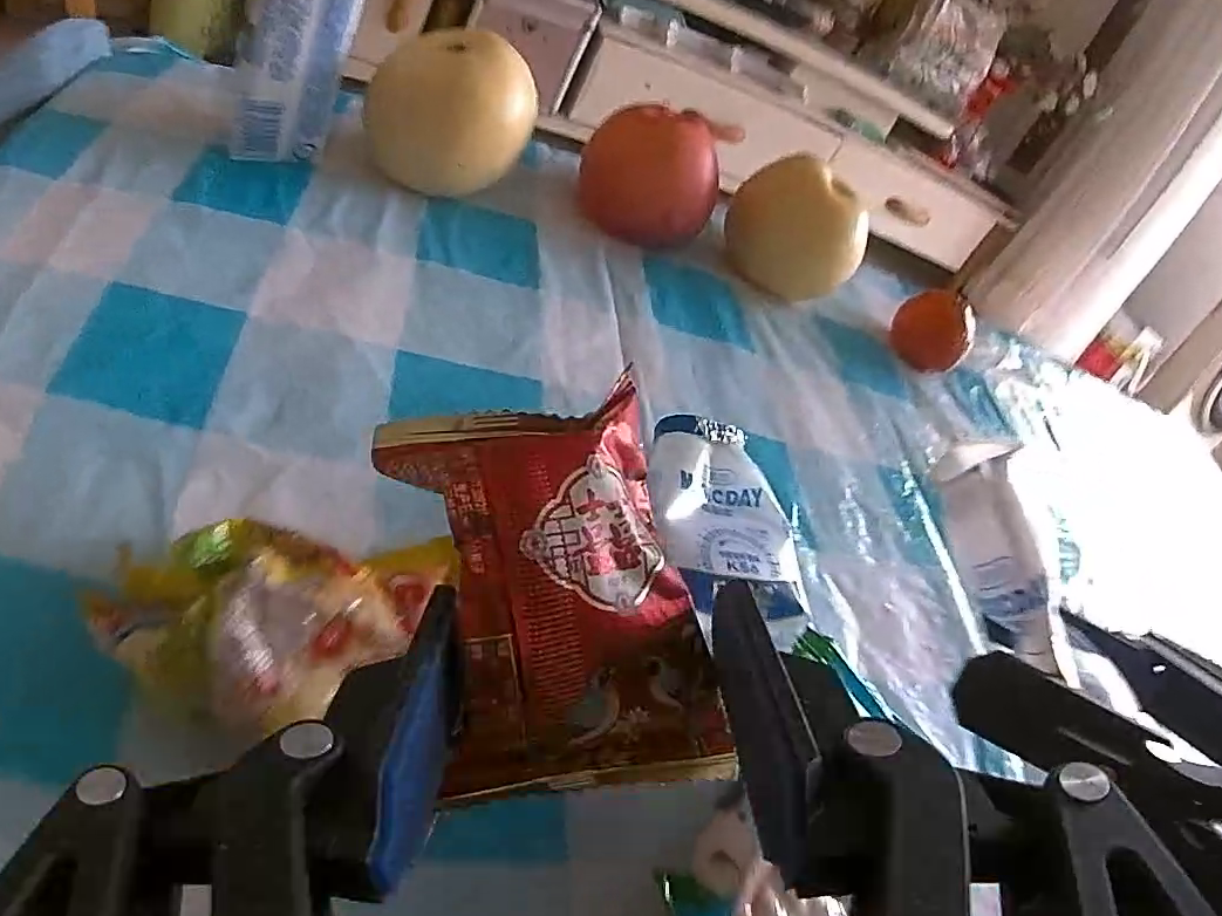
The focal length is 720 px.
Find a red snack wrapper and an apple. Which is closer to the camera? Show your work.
Red snack wrapper: at (586, 658), depth: about 10.6 cm
Apple: at (449, 114), depth: about 28.6 cm
Compare the depths: 10.6 < 28.6
Closer to the camera: red snack wrapper
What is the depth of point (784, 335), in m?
0.365
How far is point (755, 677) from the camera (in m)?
0.091
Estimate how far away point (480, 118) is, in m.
0.291
